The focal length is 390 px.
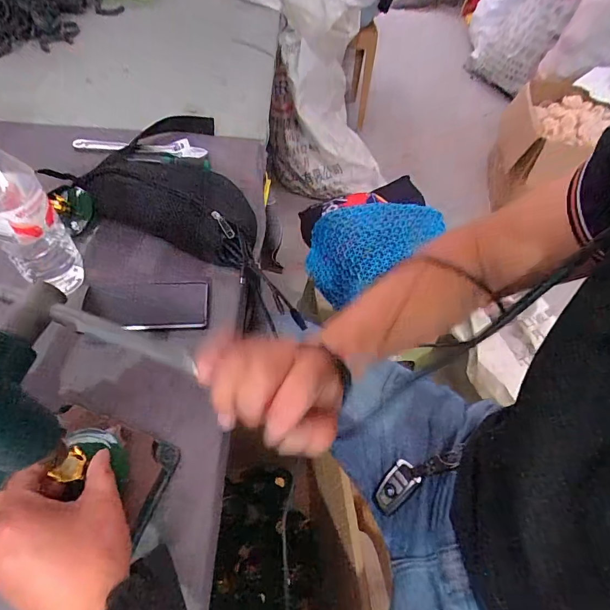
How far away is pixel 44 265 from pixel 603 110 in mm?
2316

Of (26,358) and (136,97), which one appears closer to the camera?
(26,358)

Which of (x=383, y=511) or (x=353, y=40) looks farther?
(x=353, y=40)

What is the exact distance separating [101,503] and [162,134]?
656 mm

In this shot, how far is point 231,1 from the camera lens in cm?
119.3

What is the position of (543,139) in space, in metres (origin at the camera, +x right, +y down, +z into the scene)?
(0.974, -0.682, 1.610)

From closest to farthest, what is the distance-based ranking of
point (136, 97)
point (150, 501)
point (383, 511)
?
point (150, 501)
point (383, 511)
point (136, 97)

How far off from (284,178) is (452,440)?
4.303 feet

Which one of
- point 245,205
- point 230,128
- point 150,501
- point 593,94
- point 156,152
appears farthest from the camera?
point 593,94

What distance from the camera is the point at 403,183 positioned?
1.11 meters

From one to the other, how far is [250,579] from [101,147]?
37.71 inches

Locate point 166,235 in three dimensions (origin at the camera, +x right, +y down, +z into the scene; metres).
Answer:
(-0.217, -0.110, 0.591)

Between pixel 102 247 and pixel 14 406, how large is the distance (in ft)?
1.22

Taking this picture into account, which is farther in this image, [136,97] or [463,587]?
[136,97]

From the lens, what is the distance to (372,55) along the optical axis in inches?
79.54

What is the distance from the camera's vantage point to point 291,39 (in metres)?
1.27

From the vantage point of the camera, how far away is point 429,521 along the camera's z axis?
495mm

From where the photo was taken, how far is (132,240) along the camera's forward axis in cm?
57.7

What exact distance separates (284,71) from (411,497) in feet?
4.32

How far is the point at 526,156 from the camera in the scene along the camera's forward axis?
1.63 meters

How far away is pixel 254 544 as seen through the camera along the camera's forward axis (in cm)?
92.4

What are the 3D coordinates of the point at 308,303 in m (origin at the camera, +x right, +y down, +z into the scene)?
(0.007, -0.010, 1.286)

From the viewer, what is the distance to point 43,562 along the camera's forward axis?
0.25 meters
